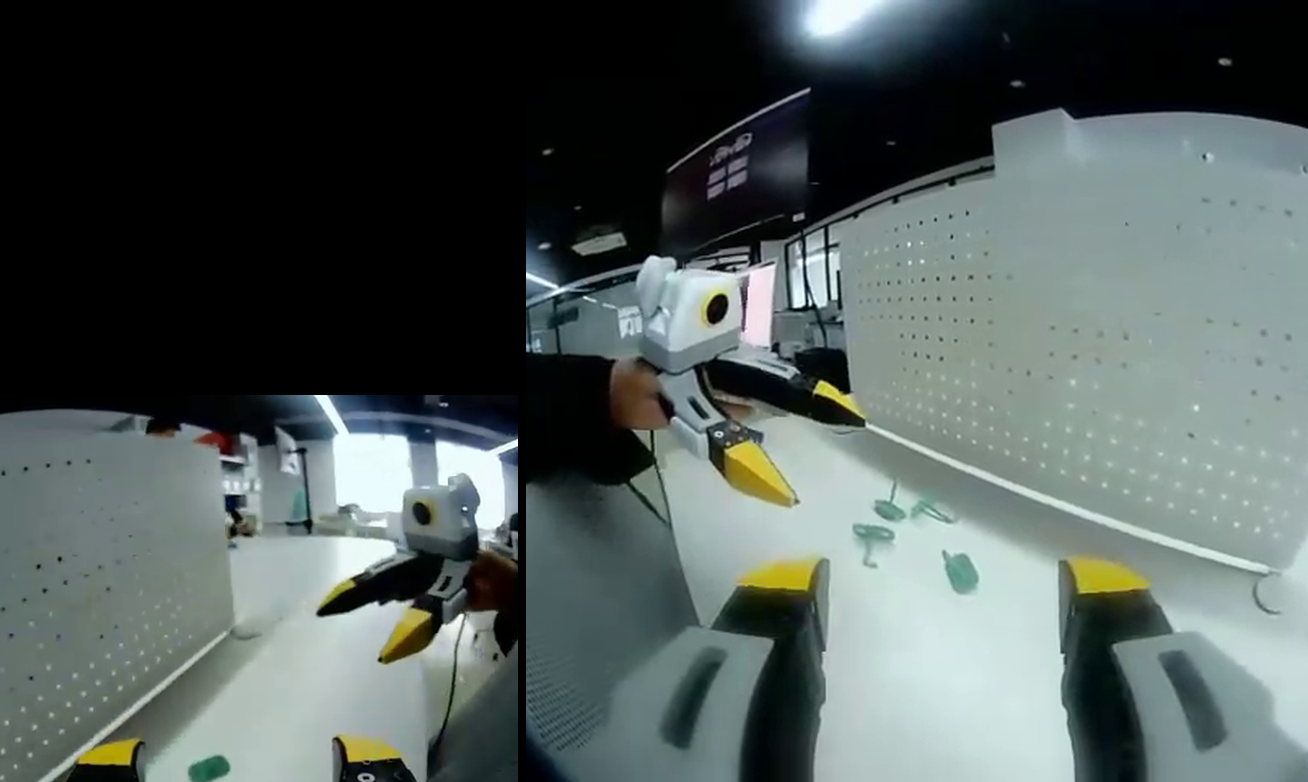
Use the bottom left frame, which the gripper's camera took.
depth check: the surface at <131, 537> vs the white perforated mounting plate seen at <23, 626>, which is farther the surface at <131, 537>
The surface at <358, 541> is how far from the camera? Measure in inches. 63.4 in
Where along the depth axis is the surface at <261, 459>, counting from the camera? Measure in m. 4.936 m
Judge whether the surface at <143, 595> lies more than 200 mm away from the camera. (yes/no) yes
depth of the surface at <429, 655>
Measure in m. 0.400 m
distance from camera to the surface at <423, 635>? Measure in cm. 16.1 cm
